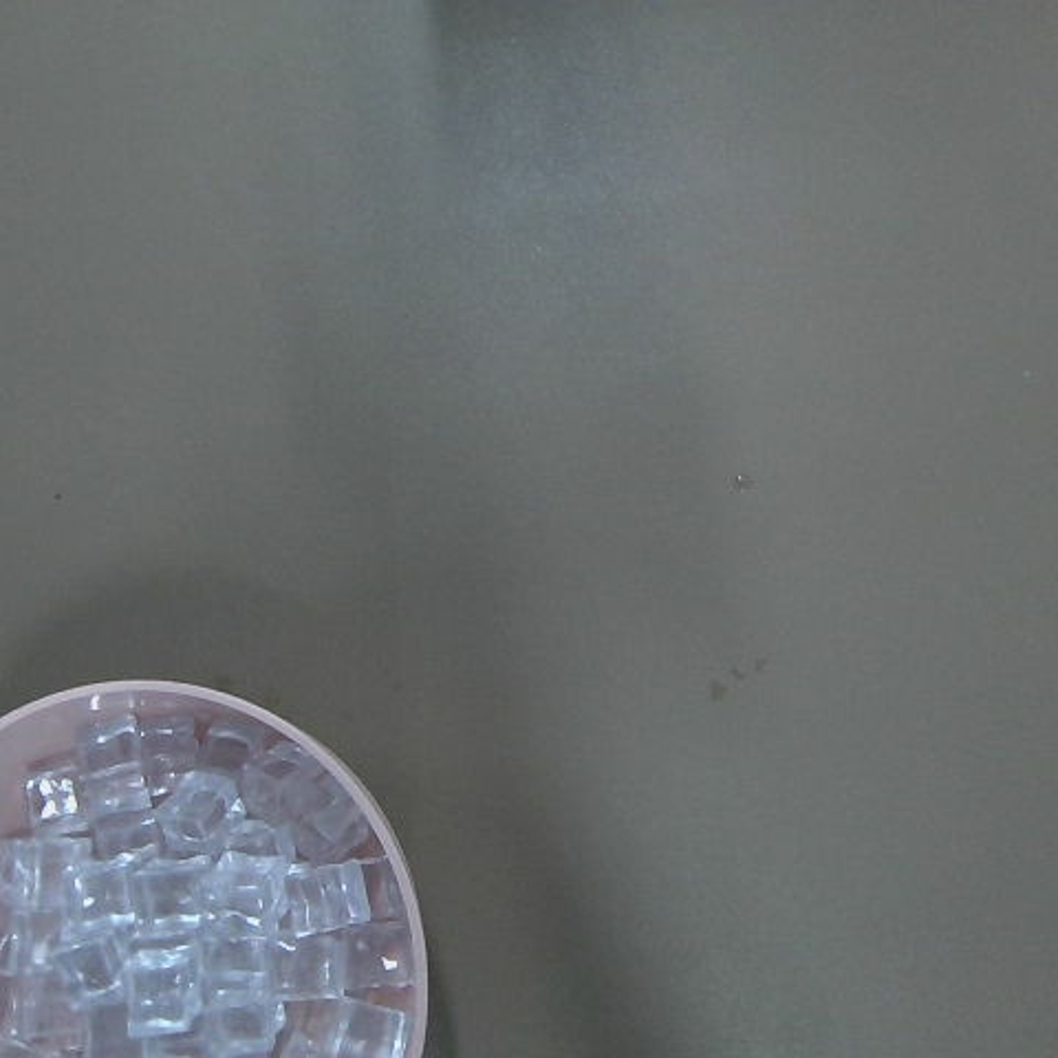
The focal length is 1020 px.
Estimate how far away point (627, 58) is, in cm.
46.0
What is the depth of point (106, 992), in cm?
36.2
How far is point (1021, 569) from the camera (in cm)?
41.6
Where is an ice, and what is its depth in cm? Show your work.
Pixel: (164, 975)
Opposite edges: (125, 993), (198, 987)
Size in pixels = √((198 - 125)² + (993 - 987)²) = 73 px
Physical size ≈ 2.4 cm
Depth = focal length × physical size / size in pixels = 1020 × 2.4 / 73 = 33.5 cm
